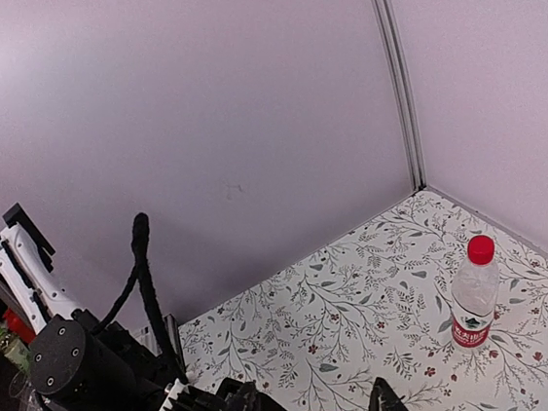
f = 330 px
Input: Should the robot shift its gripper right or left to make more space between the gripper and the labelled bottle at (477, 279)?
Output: left
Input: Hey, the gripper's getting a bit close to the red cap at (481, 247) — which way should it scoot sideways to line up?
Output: right
